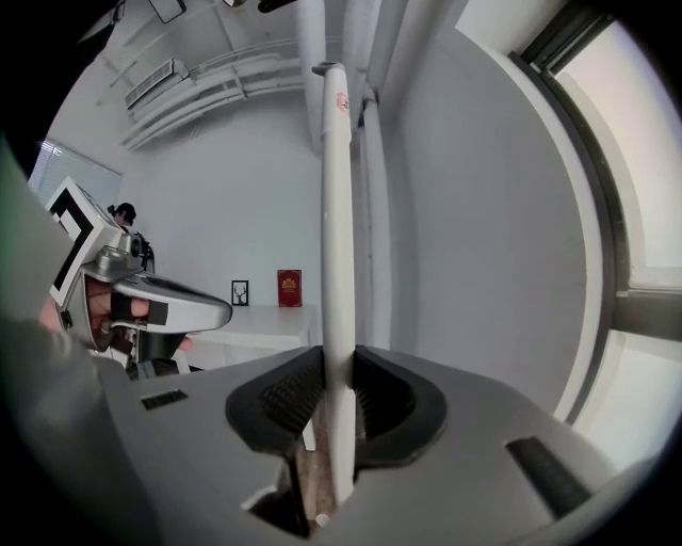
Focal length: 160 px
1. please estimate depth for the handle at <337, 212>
Close to 9.6 cm.
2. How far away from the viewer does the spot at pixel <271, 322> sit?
75.1 cm from the camera.
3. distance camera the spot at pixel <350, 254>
The camera is 9.7 cm from the spot at pixel <350, 254>.
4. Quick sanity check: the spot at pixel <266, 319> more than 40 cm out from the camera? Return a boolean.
true
